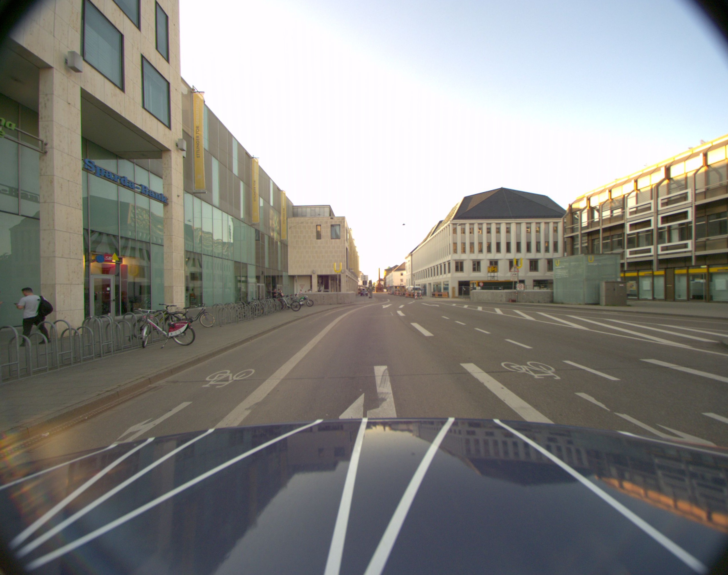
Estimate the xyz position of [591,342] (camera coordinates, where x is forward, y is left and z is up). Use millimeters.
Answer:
(6735, -5959, -1384)

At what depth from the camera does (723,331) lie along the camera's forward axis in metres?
8.66

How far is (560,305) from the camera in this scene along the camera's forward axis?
20003 mm

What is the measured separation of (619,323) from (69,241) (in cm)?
2120

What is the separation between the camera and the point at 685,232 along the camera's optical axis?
72.0 feet

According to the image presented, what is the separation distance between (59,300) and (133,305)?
15698 mm

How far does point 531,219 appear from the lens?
4305 cm

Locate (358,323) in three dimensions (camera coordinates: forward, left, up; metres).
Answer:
(12.25, 0.34, -1.57)

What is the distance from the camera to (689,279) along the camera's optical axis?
71.9ft

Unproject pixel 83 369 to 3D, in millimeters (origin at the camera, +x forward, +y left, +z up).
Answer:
(5745, 6338, -1770)

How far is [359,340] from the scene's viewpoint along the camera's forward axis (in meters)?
8.22

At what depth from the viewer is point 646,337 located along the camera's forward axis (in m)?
7.48

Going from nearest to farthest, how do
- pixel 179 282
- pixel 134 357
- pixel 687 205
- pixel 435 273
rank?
pixel 134 357 < pixel 179 282 < pixel 687 205 < pixel 435 273

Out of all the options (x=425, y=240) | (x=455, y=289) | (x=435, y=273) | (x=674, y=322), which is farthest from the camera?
(x=425, y=240)

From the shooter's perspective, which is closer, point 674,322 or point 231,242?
point 674,322

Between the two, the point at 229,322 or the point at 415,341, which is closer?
the point at 415,341

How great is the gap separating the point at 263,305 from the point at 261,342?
685cm

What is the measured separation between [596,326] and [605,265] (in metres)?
15.4

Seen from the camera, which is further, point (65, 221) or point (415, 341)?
point (65, 221)

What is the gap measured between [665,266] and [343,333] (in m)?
31.6

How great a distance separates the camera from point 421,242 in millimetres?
74588

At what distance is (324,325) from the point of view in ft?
38.2

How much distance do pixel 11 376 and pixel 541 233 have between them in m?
54.3
